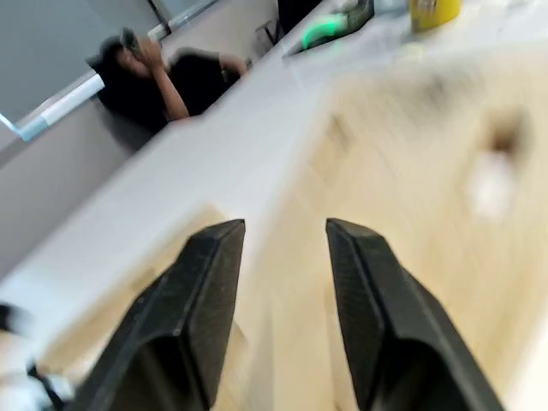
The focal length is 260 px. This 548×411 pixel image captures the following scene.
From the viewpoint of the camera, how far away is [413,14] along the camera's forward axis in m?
0.411

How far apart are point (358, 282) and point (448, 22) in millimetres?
506

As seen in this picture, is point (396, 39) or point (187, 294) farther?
point (396, 39)

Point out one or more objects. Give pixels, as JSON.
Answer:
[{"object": "board", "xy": [403, 197]}]

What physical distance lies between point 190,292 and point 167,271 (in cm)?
1.0

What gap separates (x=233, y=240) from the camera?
81mm

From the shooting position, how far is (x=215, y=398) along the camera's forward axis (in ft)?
0.223

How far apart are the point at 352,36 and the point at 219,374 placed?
690 mm

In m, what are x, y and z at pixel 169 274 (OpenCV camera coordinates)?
(-0.027, 0.013, 0.064)

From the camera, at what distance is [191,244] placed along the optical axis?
2.85 inches

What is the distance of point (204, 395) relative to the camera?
0.205 ft

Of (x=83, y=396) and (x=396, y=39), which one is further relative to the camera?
(x=396, y=39)

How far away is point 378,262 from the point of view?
63 mm

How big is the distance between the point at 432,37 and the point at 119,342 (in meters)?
0.508

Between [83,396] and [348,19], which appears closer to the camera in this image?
[83,396]

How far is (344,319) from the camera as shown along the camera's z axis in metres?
0.074

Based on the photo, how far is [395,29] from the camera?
0.471m

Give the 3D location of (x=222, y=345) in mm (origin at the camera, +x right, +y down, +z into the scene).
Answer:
(-15, 34, 71)
